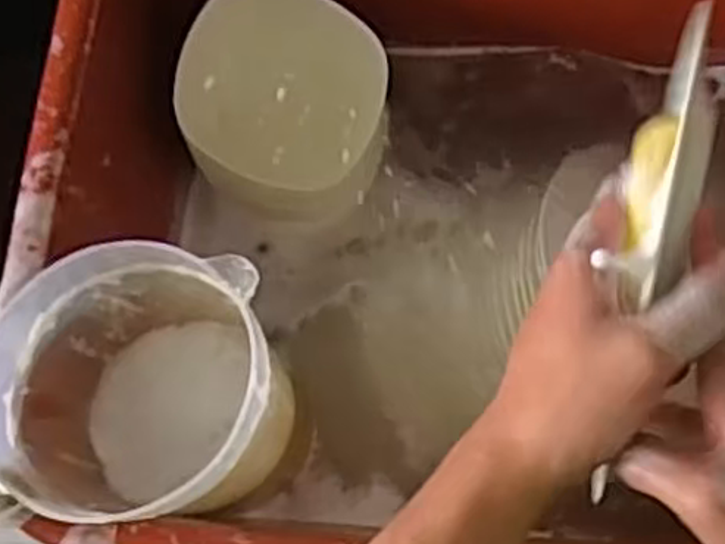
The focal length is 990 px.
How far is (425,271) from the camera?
0.73 metres

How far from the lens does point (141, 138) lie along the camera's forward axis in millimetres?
715

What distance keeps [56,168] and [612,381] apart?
39.0 centimetres

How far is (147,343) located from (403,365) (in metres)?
0.17

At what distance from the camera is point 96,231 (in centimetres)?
65.5

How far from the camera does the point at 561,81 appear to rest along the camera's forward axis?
74.5 cm

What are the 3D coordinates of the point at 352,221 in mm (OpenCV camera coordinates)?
(-4, -36, 748)

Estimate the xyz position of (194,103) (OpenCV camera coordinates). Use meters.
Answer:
(-0.104, -0.107, 0.687)

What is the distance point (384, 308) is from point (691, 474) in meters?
0.39

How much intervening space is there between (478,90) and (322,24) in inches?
5.41

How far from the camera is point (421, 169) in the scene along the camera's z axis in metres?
0.75

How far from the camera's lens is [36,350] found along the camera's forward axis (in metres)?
0.58

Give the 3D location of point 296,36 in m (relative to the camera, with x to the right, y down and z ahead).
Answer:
(-0.039, -0.152, 0.685)

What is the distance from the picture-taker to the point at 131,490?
0.64 meters

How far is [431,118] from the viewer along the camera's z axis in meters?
0.76

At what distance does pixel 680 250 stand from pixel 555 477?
0.12m

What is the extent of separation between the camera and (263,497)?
677 millimetres
